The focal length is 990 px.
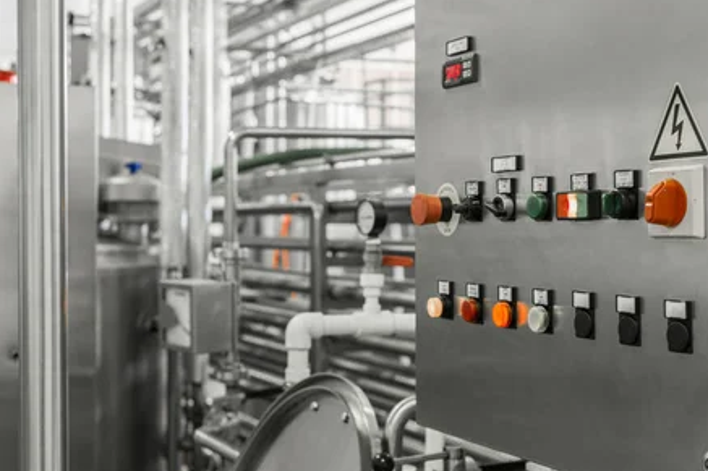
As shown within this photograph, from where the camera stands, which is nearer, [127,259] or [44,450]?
[44,450]

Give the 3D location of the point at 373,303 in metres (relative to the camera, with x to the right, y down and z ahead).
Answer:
(0.05, 0.17, 2.49)

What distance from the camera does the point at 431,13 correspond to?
4.75 feet

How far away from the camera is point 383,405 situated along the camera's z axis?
3.28 m

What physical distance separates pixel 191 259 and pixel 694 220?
1.89 m

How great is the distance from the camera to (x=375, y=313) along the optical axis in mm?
2473

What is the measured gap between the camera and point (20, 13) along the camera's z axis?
775 mm

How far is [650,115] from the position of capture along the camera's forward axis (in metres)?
1.08

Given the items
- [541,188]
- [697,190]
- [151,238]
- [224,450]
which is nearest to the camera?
[697,190]

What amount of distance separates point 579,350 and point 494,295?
17 cm

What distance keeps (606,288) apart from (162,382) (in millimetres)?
2149

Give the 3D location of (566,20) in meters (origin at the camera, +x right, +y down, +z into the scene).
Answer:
(0.26, -0.26, 1.20)

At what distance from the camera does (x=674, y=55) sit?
3.46ft

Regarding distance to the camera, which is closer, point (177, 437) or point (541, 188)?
point (541, 188)

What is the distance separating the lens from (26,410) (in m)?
0.79

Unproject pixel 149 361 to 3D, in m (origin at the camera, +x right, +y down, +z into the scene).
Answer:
(-0.63, 0.39, 3.04)

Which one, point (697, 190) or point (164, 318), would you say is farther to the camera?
point (164, 318)

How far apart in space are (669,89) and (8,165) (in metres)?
2.10

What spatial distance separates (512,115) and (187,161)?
1.56 metres

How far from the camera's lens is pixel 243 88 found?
6.35 metres

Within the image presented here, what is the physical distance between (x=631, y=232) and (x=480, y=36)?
1.27 ft

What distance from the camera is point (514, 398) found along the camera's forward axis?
4.25ft

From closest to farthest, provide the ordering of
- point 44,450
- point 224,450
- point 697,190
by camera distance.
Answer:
point 44,450 < point 697,190 < point 224,450
